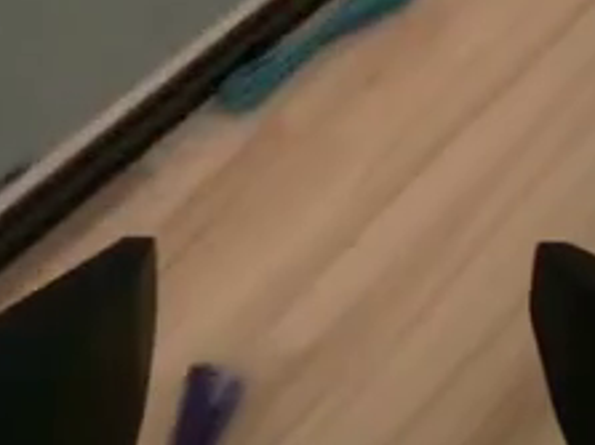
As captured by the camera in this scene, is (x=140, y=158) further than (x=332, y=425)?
Yes

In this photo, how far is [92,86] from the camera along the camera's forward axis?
5.010 ft

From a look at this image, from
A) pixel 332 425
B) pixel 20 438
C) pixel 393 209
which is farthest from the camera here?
pixel 393 209

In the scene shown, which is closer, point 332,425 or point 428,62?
point 332,425

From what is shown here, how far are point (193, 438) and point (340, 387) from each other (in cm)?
8.1

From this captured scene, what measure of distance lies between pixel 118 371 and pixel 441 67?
0.493 metres

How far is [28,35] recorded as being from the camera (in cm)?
157.8

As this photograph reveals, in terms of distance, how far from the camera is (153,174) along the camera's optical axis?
20.52 inches

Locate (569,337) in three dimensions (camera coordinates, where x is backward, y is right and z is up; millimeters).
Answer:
(-98, 30, -13)

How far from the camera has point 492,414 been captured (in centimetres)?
46.2

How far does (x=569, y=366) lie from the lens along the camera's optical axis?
9.9cm

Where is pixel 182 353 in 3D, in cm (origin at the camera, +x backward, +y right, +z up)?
(-47.4, -6.2, -7.0)

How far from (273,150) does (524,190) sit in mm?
152

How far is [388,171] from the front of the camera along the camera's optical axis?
523 millimetres

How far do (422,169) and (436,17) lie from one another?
118 millimetres

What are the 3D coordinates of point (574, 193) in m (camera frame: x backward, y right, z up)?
(-0.517, 0.164, 0.018)

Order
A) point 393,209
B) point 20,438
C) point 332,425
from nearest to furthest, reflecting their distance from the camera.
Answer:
point 20,438 < point 332,425 < point 393,209

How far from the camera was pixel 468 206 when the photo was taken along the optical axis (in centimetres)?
51.4

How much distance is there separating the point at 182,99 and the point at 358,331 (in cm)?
17.9

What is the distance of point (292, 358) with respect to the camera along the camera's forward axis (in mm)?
474

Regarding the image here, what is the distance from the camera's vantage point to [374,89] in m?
0.548

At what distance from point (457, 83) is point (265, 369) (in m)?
0.220

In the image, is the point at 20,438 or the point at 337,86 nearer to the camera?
the point at 20,438
